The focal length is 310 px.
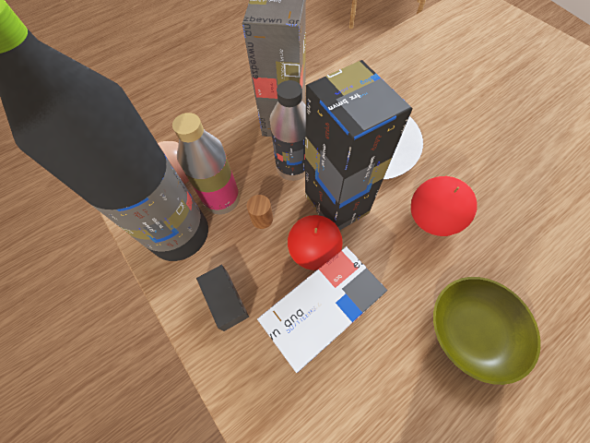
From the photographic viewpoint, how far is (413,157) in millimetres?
485

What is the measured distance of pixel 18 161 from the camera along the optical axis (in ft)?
5.19

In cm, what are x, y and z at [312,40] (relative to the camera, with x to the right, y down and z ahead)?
(11.2, -113.1, 193.5)

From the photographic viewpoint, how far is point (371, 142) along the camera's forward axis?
0.936ft

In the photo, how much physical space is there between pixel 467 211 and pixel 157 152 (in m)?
0.36

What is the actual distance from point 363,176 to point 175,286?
285mm

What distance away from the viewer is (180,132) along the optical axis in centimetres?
32.8

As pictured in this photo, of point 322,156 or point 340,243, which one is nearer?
point 322,156

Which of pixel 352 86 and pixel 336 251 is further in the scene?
pixel 336 251

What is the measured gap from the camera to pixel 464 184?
0.40m

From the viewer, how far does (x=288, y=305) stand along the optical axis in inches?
13.02

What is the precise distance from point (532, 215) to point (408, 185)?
7.02 inches

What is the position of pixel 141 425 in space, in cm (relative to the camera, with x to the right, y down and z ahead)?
(-53.1, 70.6, 107.1)

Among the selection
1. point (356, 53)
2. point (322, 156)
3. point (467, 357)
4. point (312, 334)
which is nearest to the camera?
point (312, 334)

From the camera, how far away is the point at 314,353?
31.0 centimetres

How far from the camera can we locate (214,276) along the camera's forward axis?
0.39m

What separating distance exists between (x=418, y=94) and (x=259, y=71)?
1.018ft

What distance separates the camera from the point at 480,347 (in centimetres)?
37.4

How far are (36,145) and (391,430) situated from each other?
1.395ft

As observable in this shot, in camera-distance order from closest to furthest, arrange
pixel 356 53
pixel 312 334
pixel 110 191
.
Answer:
pixel 110 191, pixel 312 334, pixel 356 53

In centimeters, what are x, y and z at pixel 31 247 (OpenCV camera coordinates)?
(-116.5, 11.6, 137.2)

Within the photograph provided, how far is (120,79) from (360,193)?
1992 mm

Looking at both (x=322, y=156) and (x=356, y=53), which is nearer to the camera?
(x=322, y=156)
